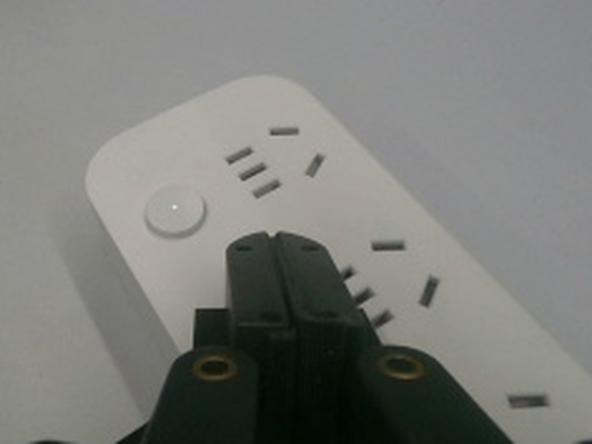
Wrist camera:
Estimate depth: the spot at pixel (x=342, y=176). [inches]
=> 6 in
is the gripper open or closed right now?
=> the gripper is closed, with its two fingers pressed together.
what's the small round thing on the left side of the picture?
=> it looks like a round white button on a power strip.
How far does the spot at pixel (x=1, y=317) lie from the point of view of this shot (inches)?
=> 6 in
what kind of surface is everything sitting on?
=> a plain, light grey surface
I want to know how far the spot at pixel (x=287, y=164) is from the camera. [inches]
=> 6 in
